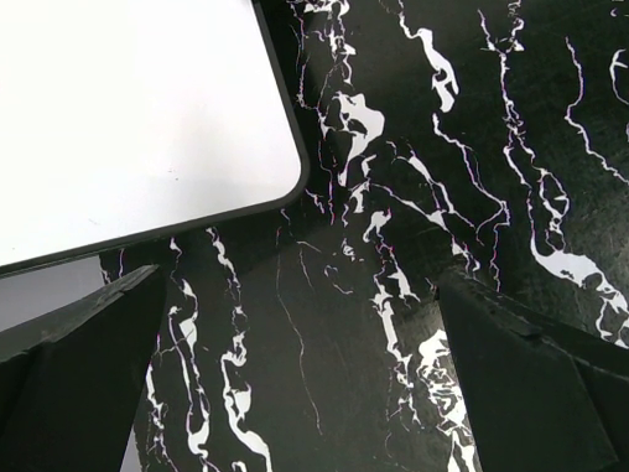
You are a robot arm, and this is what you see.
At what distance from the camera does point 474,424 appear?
12.3 centimeters
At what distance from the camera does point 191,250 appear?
34.5 centimeters
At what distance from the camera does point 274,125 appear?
27.7 centimeters
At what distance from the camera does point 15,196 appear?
24.2 centimeters
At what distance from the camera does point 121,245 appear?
24.9 centimeters
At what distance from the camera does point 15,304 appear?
34.3 centimeters
